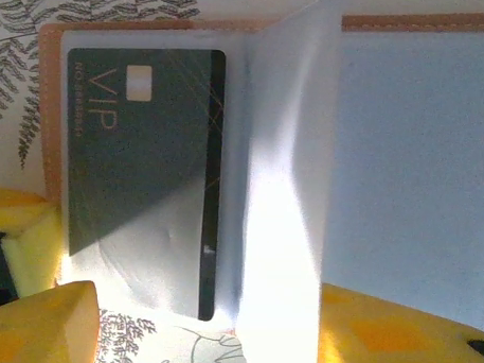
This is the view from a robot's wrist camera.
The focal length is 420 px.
What's the lateral misalignment of the holder at x=436, y=22 relative to the jaws (mm)?

Close to 67 mm to the right.

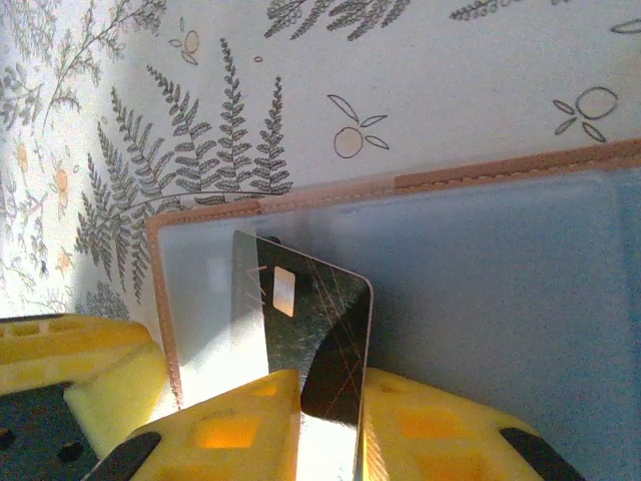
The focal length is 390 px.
What's the lateral misalignment of the dark VIP credit card at x=300, y=311 relative to the jaws (mm)?

Close to 7 mm to the left.

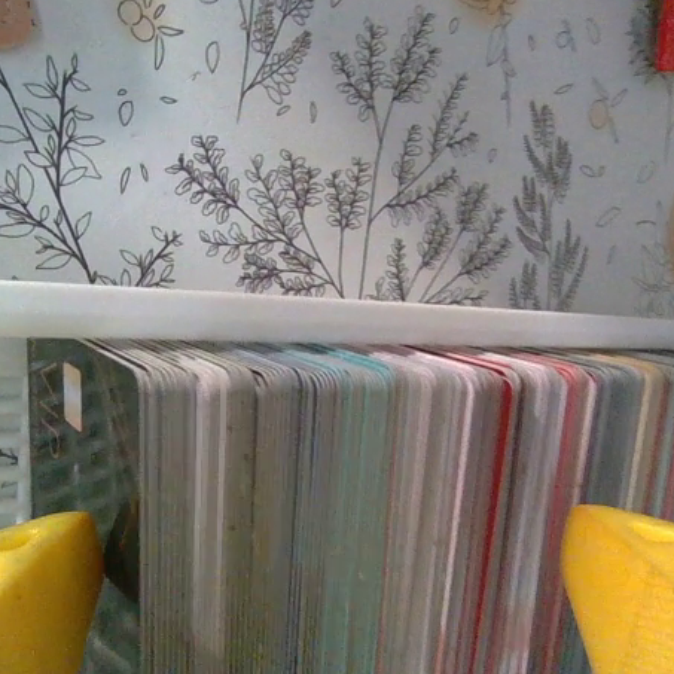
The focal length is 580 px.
What's the lateral misalignment of the credit cards at x=411, y=497 relative to the jaws (mm)?

Close to 14 mm to the right.

